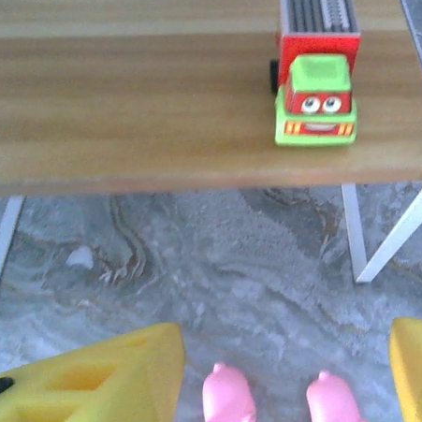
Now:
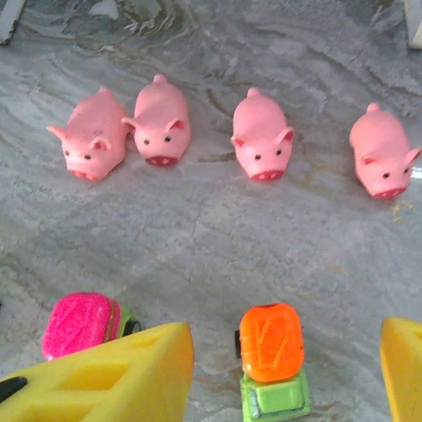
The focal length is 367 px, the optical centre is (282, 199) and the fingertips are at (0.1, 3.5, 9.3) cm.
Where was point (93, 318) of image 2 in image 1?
out of view
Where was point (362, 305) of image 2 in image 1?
out of view
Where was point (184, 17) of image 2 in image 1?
[154, 261]
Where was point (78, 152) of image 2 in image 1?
out of view
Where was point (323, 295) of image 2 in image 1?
out of view
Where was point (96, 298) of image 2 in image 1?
out of view
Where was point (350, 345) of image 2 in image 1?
out of view
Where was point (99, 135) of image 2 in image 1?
out of view
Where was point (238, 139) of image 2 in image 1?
out of view
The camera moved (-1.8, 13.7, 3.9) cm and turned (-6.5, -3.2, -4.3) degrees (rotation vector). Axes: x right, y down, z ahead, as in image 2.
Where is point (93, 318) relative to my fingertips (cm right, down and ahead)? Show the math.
In image 1: out of view, so can't triangulate
Estimated depth: about 15.0 cm
Right of the camera: about -7.9 cm
Down from the camera: about 4.9 cm
From the fingertips = (right, down, depth) - fingertips = (-7.9, 4.9, 15.0) - (0.1, 3.5, 9.3) = (-8.0, 1.4, 5.7) cm
Is that point where the fingertips would close? no
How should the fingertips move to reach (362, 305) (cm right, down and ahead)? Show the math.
In image 1: out of view, so can't triangulate
Estimated depth: about 18.5 cm
Right of the camera = (x - centre x) * depth / focal length = (362 - 282) * 18.5 / 367 = 4.0 cm
Down from the camera = (y - centre y) * depth / focal length = (305 - 199) * 18.5 / 367 = 5.3 cm
From the fingertips = (right, down, depth) - fingertips = (4.0, 5.3, 18.5) - (0.1, 3.5, 9.3) = (3.9, 1.8, 9.2) cm
Is that point where the fingertips would close? no
